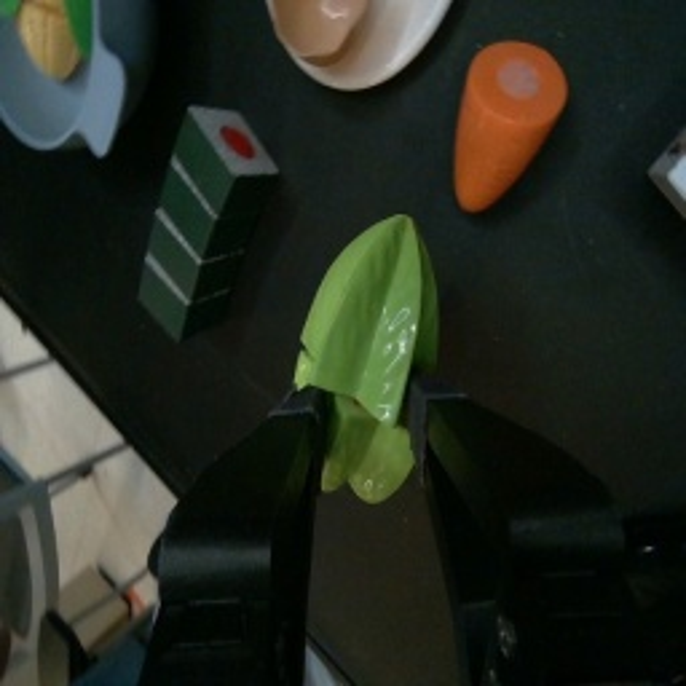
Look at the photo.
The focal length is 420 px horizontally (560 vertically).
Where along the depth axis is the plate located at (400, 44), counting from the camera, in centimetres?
19.9 centimetres.
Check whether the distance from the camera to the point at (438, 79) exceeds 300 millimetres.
no
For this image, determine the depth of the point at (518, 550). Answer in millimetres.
Roughly 71 millimetres from the viewpoint.
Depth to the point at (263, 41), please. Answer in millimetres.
Depth: 249 millimetres.
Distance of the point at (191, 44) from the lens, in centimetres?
Maybe 27.4 centimetres.
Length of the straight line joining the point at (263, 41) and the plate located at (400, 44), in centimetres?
I get 9.4 centimetres.
